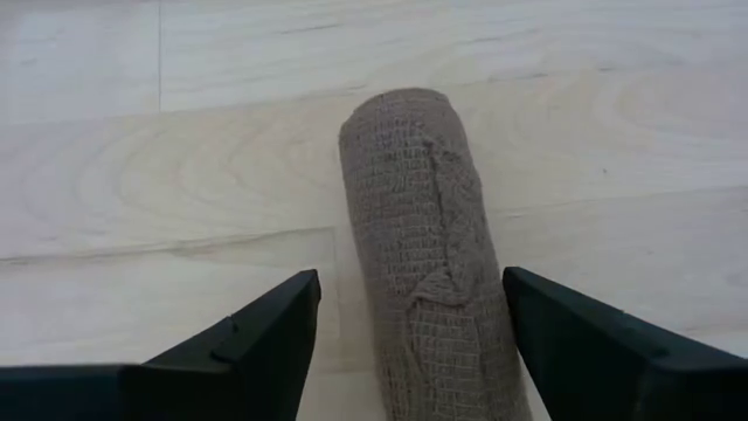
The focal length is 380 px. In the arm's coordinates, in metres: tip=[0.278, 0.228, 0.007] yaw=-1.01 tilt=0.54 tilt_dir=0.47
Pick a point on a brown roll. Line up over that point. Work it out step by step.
Brown roll: pixel (431, 253)
Going straight down, the gripper lands at: (412, 280)
Offset right in the picture ≈ 0.003 m
Offset up in the picture ≈ 0.006 m
Picture right, in the arm's axes = (cos(yaw), sin(yaw)) = (cos(-1.01), sin(-1.01)) = (0.532, -0.847)
Picture up, in the arm's axes = (-sin(yaw), cos(yaw)) = (0.847, 0.532)
Move = offset right * picture right + offset up * picture up = 0.003 * (0.532, -0.847) + 0.006 * (0.847, 0.532) = (0.007, 0.001) m
New position = tip + move = (0.278, 0.228) + (0.007, 0.001) = (0.285, 0.229) m
Distance to move = sqrt(0.007^2 + 0.001^2) = 0.007 m
Lined up before the move (within 0.02 m)? 0.007 < 0.02, so yes
